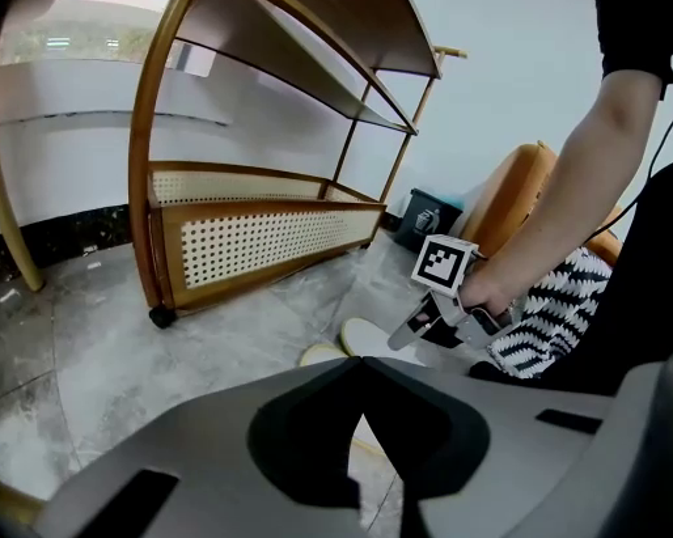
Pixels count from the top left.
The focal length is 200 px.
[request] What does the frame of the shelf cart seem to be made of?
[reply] Wood, or something that looks like it
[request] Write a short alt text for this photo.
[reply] A wheeled shelf cart stands on a grey tiled floor while a person holds a gripper device with a black-and-white marker.
[request] Depth estimate for the slippers at pixel (363, 337), please. Tell me briefly.
[reply] About 36.0 centimetres from the camera.
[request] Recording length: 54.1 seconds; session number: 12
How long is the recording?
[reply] 54.1 seconds
[request] Guess how far the rattan panel at pixel (261, 233) is from the lens. Tell me briefly.
[reply] 32.0 centimetres, roughly.
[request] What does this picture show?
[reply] It shows a wide-angle view of a room with a brown shelf cart, a dark bin by the wall, pale slippers on the floor and a person's arm holding a gripper with a square marker on it.
